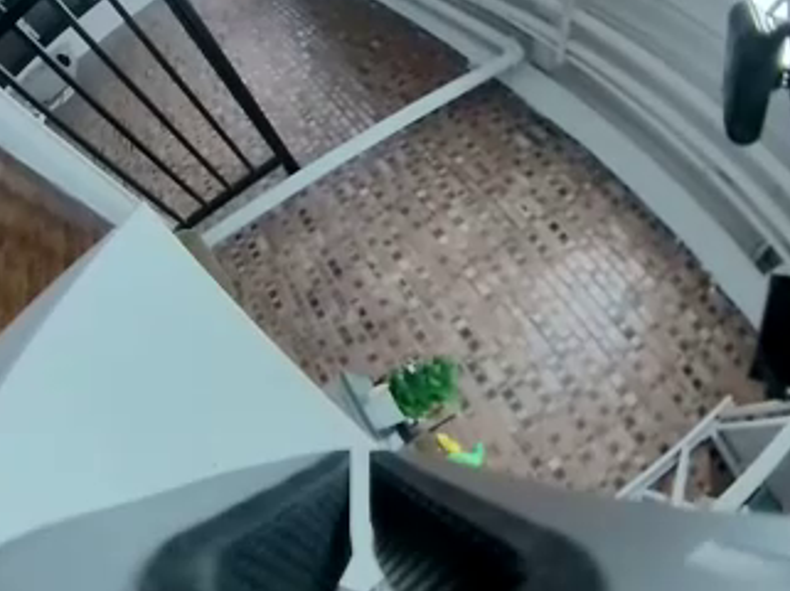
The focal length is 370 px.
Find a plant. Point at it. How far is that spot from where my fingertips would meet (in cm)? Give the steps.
Where the fingertips would meet: pixel (371, 434), depth ≈ 11.0 cm
Plant: pixel (424, 382), depth ≈ 95.2 cm
Forward = object depth - fingertip depth = 95.2 - 11.0 = 84.2 cm
Right of the fingertips ≈ 20.2 cm
Down from the fingertips ≈ 26.5 cm
Straight-line distance = √(forward² + right² + down²) = √(84.2² + 20.2² + 26.5²) = 90.6 cm
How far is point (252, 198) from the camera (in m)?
2.230
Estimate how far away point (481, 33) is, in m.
2.080
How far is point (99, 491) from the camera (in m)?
0.201
